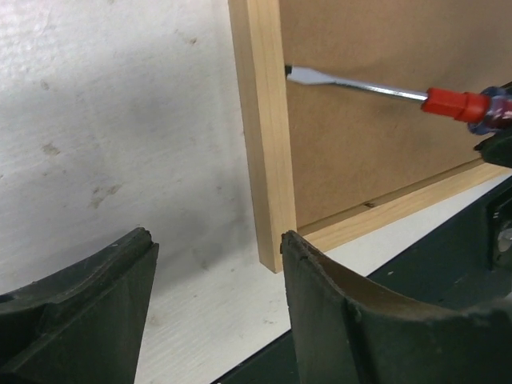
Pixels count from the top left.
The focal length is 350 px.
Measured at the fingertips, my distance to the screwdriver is 13 cm.
